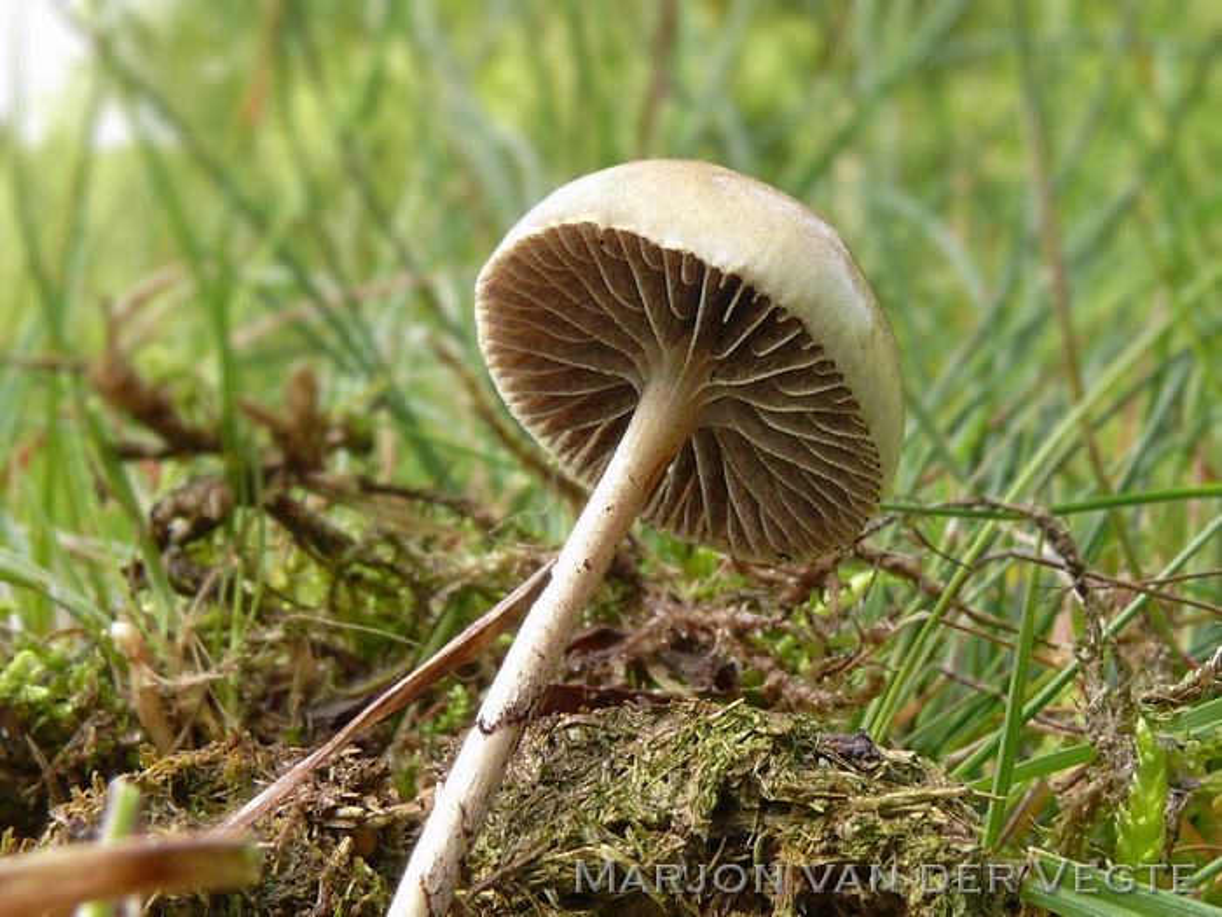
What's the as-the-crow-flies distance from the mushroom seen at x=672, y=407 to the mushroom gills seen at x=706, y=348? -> Around 0.004 m, point to point.
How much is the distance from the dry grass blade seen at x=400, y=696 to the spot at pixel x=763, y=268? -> It comes to 0.034 m.
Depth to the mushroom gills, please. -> Estimated at 0.104 m.
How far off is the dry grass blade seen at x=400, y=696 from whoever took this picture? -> I'd say 0.102 m.
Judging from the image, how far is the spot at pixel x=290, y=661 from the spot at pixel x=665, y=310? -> Approximately 0.035 m.
